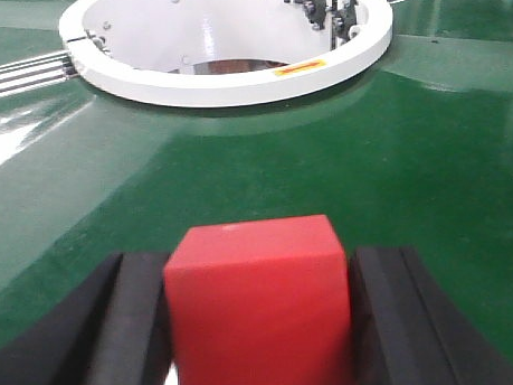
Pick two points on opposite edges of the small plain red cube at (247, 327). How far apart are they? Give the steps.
Physical size ≈ 3.5 cm
Endpoints: (172, 334), (349, 319)
Size in pixels = √((349 - 172)² + (334 - 319)²) = 178 px
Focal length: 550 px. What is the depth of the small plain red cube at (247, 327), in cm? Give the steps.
Depth = focal length × physical size / size in pixels = 550 × 3.5 / 178 = 10.8 cm
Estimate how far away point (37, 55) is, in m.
0.997
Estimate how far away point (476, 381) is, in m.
0.080
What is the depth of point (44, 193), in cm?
64.4
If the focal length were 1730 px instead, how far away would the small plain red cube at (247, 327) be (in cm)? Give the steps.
Depth = focal length × physical size / size in pixels = 1730 × 3.5 / 178 = 34.0 cm
